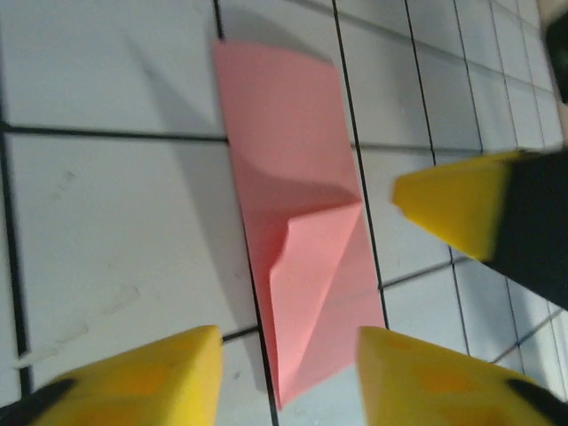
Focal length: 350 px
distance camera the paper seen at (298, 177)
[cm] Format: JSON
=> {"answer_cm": 21.2}
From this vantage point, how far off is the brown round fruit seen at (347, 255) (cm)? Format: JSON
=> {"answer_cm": null}
